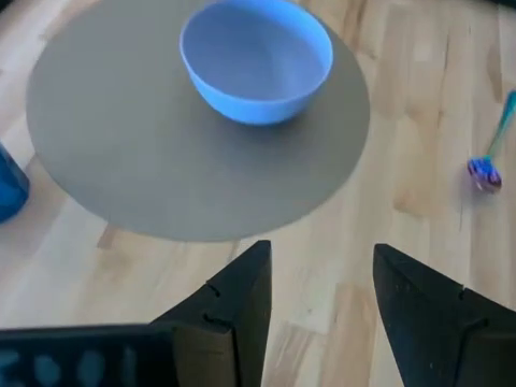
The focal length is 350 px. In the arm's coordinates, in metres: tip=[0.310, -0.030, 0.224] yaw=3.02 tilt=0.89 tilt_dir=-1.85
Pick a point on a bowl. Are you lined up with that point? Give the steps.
Bowl: at (255, 43)
Going straight down, the gripper lands at: (259, 345)
Error right in the picture ≈ -0.027 m
Error up in the picture ≈ 0.321 m
Picture right, in the arm's axes = (cos(yaw), sin(yaw)) = (cos(3.02), sin(3.02)) = (-0.993, 0.121)
Picture up, in the arm's axes = (-sin(yaw), cos(yaw)) = (-0.121, -0.993)
Move = error right × picture right + error up × picture up = -0.027 × (-0.993, 0.121) + 0.321 × (-0.121, -0.993) = (-0.012, -0.322) m
New position = tip + move = (0.310, -0.030) + (-0.012, -0.322) = (0.298, -0.352) m
Distance to move = √((-0.012)² + (-0.322)²) = 0.322 m
Lined up (within 0.02 m)? 0.322 ≥ 0.02, so no
